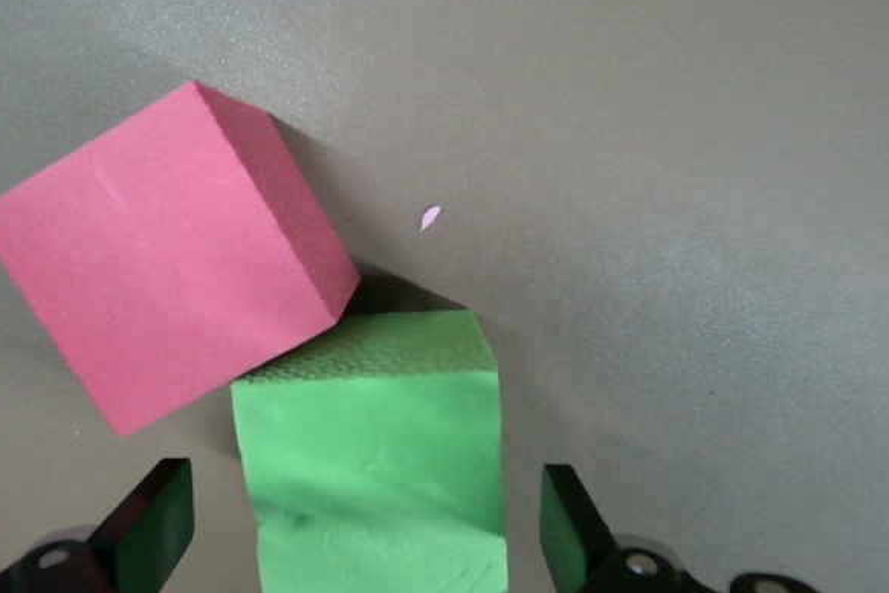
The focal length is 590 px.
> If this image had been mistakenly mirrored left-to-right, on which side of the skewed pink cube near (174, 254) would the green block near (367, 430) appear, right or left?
left
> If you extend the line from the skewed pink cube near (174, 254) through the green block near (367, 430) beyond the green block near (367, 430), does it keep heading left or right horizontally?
right
